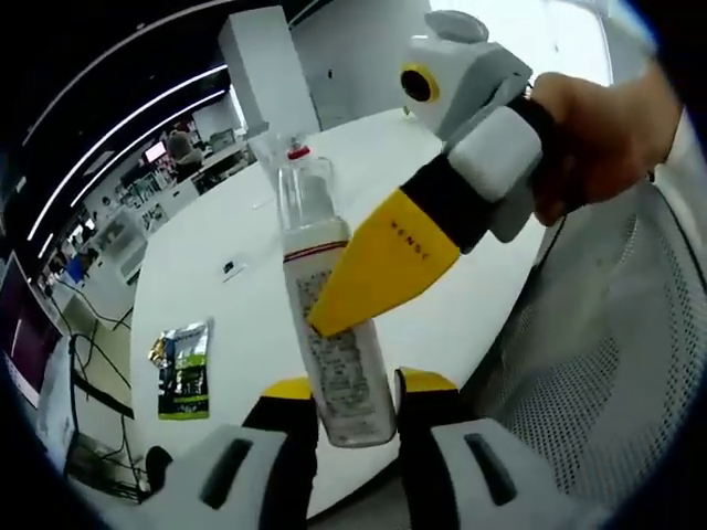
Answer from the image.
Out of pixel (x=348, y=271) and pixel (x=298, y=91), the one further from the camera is pixel (x=298, y=91).
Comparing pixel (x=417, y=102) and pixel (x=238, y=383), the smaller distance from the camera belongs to pixel (x=417, y=102).
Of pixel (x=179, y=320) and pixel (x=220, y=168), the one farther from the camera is pixel (x=220, y=168).
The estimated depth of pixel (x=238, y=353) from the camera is 9.8 in.
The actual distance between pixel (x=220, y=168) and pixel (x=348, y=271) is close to 113.3 in.
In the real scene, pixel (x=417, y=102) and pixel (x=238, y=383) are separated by 12.3 in, point to point.
